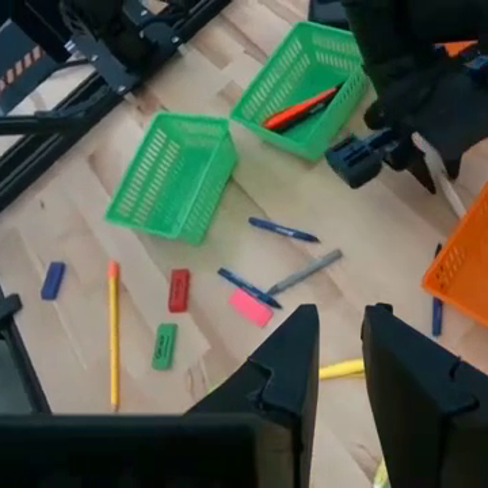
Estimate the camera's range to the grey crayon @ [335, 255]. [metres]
0.456 m

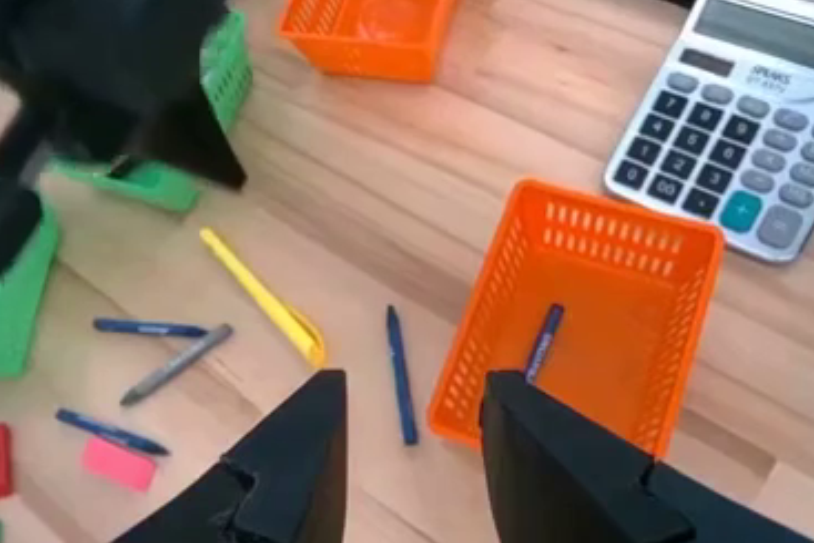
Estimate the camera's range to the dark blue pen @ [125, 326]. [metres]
0.497 m

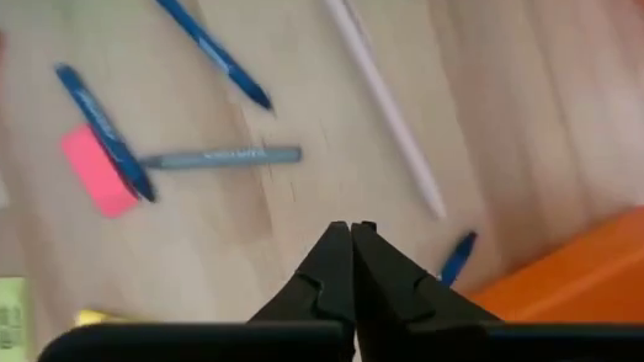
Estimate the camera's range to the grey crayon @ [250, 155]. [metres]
0.212 m

